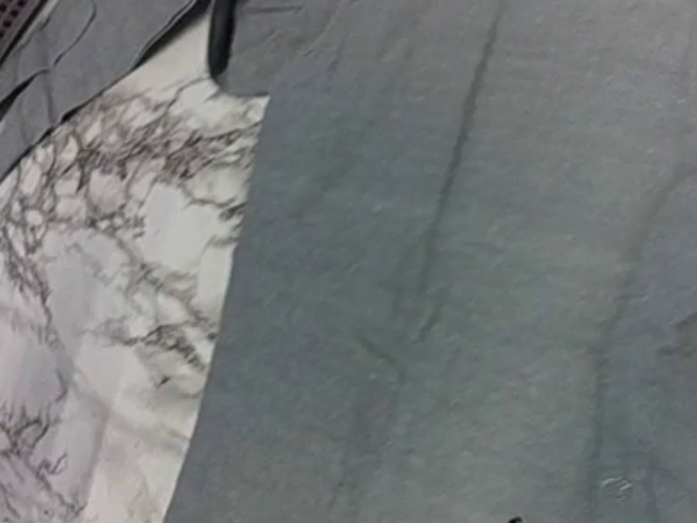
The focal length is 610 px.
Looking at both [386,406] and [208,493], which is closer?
[386,406]

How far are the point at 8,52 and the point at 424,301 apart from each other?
1.430ft

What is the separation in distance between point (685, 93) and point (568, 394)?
12.3cm

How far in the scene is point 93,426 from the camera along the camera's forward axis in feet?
1.009

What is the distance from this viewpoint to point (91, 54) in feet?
1.242

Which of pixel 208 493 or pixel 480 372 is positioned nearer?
pixel 480 372

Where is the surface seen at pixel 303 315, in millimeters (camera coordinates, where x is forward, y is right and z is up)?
(256, -19, -23)

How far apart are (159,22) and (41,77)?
12.3 centimetres

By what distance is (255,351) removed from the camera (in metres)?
0.264

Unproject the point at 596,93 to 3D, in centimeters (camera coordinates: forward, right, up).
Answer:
(22.0, 9.6, 6.6)

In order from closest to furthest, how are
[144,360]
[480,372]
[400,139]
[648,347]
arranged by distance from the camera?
[648,347] < [480,372] < [400,139] < [144,360]

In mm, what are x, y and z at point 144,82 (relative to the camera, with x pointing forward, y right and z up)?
(347, -124, 107)

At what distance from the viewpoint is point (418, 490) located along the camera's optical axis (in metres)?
0.217

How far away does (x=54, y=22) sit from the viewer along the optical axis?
1.358ft

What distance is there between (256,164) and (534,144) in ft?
0.418

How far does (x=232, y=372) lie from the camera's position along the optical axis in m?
0.268

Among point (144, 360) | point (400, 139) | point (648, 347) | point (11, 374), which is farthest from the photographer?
point (11, 374)

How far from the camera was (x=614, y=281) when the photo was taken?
0.201 metres

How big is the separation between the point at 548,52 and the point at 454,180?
0.220ft

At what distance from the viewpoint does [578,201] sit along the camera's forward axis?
0.213m

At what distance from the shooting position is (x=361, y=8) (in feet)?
0.914

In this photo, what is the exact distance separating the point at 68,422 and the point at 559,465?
26.4 cm

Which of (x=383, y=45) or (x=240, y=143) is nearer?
(x=383, y=45)
